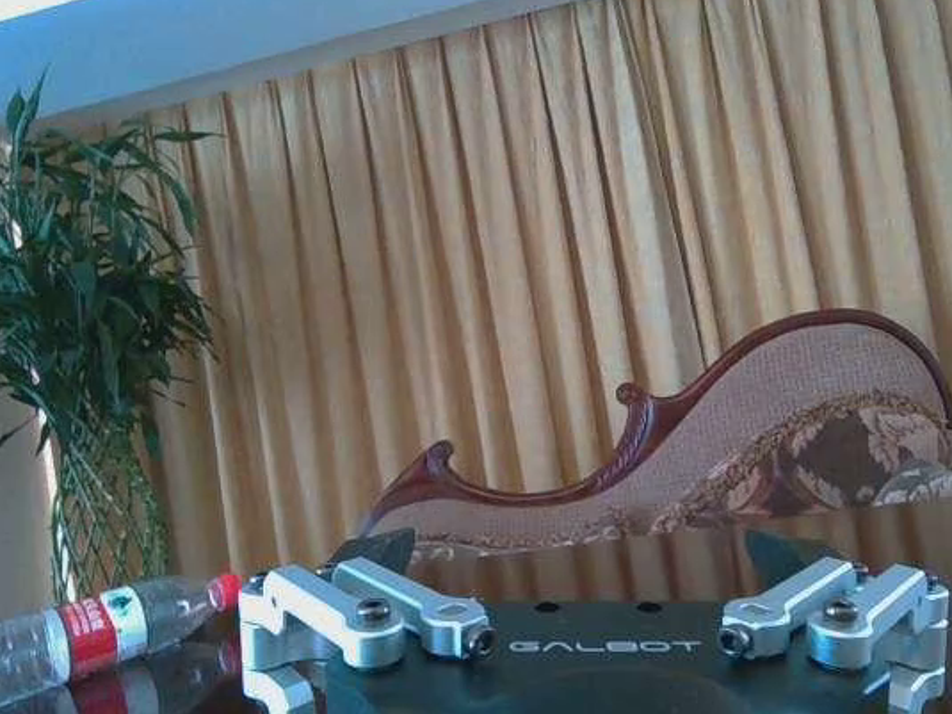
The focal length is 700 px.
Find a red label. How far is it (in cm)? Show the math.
Pixel: (86, 620)
Edges: (84, 601), (95, 669)
Size in pixels = √((95 - 84)² + (669 - 601)²) = 69 px
Actual size ≈ 5.7 cm
Depth = focal length · actual size / size in pixels = 700 · 5.7 / 69 = 57.8 cm
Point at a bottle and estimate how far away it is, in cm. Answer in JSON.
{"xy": [50, 647], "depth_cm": 53.5}
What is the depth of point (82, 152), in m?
2.088
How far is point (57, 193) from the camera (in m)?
2.183
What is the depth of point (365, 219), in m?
2.604
